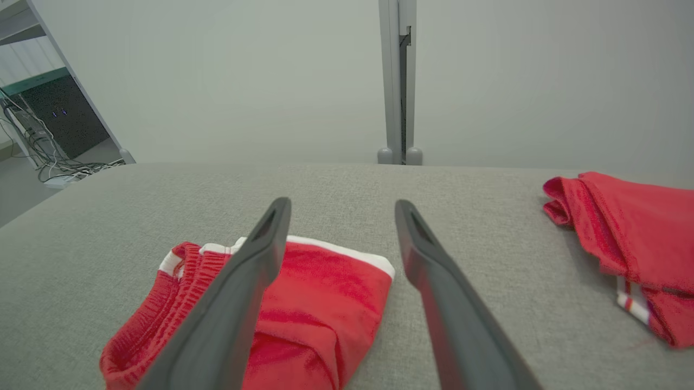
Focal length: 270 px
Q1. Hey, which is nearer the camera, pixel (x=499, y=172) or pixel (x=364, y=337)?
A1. pixel (x=364, y=337)

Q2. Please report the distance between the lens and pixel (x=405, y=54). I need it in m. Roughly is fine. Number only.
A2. 0.55

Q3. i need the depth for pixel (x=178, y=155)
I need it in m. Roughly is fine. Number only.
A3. 0.89

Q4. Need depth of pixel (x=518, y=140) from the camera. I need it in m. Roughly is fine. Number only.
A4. 0.57

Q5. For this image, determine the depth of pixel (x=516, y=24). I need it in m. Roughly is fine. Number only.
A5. 0.46

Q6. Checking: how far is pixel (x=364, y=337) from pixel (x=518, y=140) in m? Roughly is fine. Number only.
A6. 0.59

